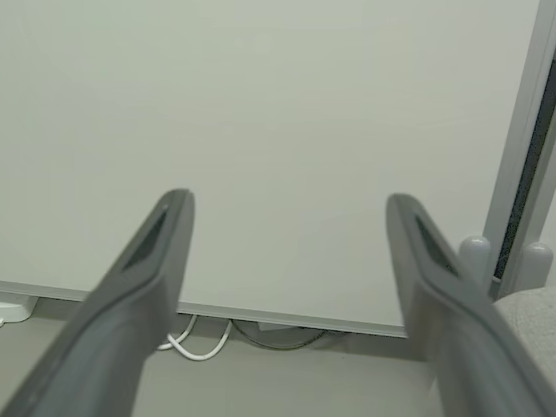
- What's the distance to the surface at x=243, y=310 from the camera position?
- Close to 75.2 centimetres.
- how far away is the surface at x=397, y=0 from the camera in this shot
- 52.9 centimetres or so.
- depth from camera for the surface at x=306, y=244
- It's about 68.6 centimetres away.
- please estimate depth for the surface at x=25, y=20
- I'd say 59.0 centimetres.
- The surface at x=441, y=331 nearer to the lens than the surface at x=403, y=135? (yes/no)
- yes
